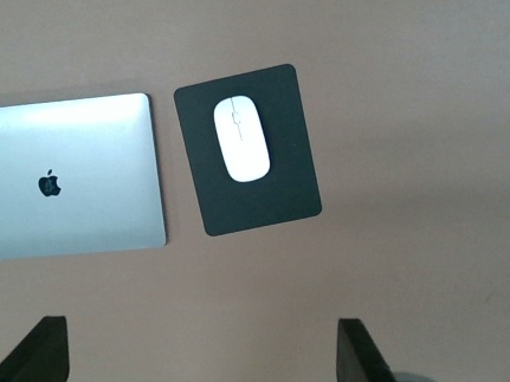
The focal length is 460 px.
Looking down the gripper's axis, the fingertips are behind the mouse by 43.7 centimeters.
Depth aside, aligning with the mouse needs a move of 1.6 centimeters to the right and 9.2 centimeters up.
